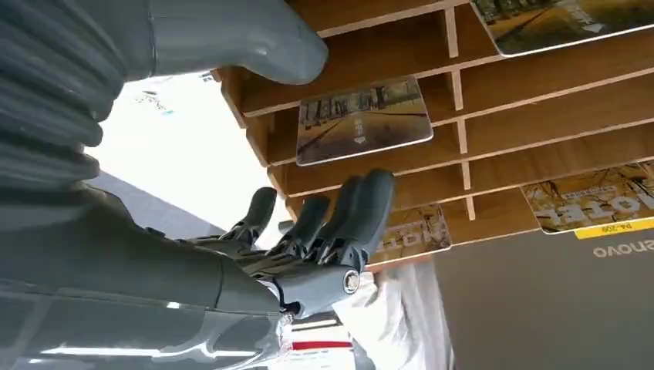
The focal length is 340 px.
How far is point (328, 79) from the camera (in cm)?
15.9
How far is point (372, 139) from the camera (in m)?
0.129
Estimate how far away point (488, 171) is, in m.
0.186
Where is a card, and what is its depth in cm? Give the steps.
Location: (362, 119)
Endpoints: (297, 134), (425, 107)
Size in the image = sqrt((425 - 297)**2 + (134 - 107)**2) = 131 px
True size ~ 5.3 cm
Distance = focal length * true size / size in the image = 340 * 5.3 / 131 = 13.8 cm
